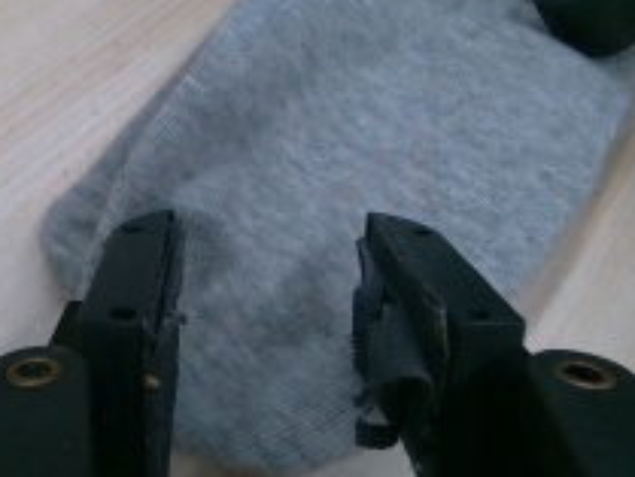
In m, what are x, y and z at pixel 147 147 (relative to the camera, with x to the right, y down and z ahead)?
(-0.028, -0.015, 0.105)

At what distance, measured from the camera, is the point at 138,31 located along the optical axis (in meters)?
0.149

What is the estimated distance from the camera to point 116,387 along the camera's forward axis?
0.068 meters

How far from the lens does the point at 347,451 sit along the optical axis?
10.9cm

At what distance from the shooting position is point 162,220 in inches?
3.57

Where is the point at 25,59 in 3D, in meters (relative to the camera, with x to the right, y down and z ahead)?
(-0.064, -0.040, 0.137)

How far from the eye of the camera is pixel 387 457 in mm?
115

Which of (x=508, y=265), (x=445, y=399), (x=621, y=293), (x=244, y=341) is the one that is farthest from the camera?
(x=621, y=293)

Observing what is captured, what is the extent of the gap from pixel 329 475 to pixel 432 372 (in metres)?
0.044

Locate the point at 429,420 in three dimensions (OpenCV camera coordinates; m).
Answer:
(0.012, 0.020, 0.075)

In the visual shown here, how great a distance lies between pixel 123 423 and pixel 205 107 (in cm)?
6.5

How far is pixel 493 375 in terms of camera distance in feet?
0.241

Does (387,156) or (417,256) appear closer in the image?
(417,256)

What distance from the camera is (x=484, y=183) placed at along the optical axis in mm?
136

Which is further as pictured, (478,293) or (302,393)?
(302,393)

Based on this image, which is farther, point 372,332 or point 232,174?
point 232,174

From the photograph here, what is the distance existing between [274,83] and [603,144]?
0.254 feet

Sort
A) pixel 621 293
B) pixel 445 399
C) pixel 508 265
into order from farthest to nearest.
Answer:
pixel 621 293
pixel 508 265
pixel 445 399

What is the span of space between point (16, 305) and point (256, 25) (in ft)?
0.244

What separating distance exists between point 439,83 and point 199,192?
2.81 inches

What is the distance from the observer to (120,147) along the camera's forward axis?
0.130m

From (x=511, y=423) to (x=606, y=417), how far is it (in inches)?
0.43

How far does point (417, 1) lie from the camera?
0.540 feet
